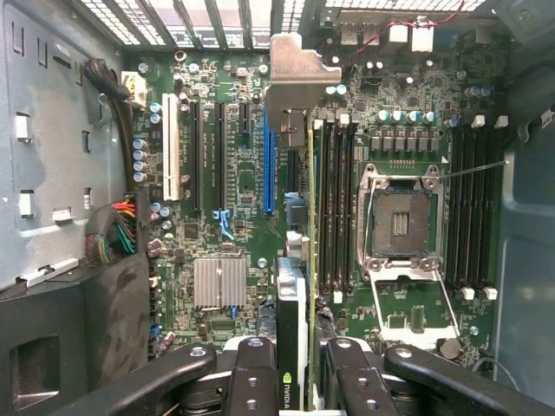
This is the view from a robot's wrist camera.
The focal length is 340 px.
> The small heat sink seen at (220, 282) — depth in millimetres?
296 millimeters
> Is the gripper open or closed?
Closed on a graphics card
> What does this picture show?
A robot gripper holds a graphics card upright over a green motherboard inside an open computer case.
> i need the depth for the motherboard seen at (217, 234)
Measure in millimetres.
296 millimeters
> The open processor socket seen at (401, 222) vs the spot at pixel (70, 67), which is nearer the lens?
the spot at pixel (70, 67)
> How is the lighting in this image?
The scene is brightly lit, though the black plastic parts at the lower left look quite dark.
